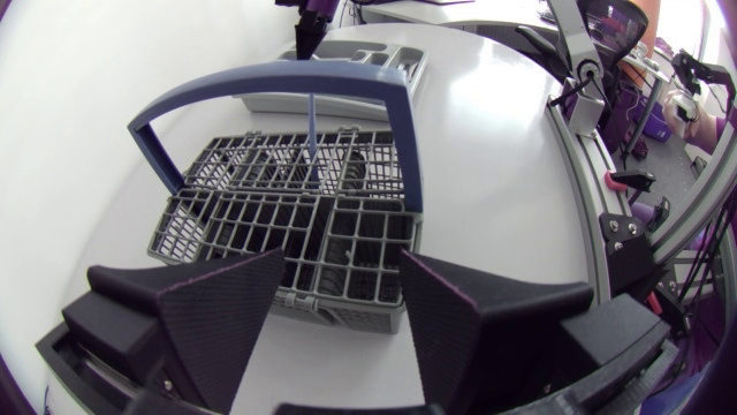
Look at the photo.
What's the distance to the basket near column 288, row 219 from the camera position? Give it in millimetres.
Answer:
181
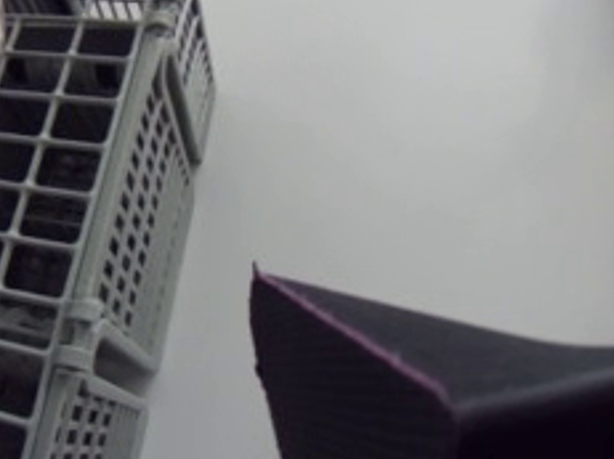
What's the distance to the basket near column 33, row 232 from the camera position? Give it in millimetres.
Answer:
150
